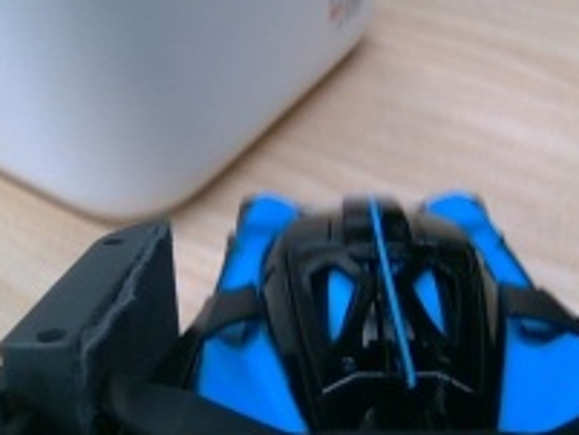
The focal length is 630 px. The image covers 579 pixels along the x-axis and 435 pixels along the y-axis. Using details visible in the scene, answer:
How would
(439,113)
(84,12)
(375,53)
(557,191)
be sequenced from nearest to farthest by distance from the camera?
(84,12) < (557,191) < (439,113) < (375,53)

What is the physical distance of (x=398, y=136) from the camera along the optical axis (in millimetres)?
244

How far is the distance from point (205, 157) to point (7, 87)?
0.204 feet

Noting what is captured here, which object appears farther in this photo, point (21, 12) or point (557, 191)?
point (557, 191)

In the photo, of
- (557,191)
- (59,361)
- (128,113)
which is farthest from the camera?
(557,191)

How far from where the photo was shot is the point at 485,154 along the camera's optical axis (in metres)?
0.232

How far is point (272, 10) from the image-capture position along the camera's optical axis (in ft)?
0.663

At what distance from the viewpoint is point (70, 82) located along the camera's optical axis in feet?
0.576

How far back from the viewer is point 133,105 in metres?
0.181

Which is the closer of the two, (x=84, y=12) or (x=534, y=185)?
(x=84, y=12)

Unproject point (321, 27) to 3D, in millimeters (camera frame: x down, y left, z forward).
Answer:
(-71, -12, 233)

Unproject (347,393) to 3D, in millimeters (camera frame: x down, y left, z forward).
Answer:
(24, -8, 87)

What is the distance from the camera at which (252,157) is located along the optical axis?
0.243m

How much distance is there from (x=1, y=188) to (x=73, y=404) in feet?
0.651

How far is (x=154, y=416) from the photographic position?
0.207ft

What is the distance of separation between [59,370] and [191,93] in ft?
0.449

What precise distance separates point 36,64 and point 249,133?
76 mm

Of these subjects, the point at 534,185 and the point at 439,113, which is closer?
the point at 534,185

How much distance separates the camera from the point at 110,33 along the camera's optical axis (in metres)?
0.165

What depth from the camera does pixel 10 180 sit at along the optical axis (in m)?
0.245

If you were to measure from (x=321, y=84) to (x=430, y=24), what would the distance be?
70 millimetres

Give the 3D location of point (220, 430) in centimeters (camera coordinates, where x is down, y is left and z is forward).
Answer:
(2.1, 0.7, 6.1)
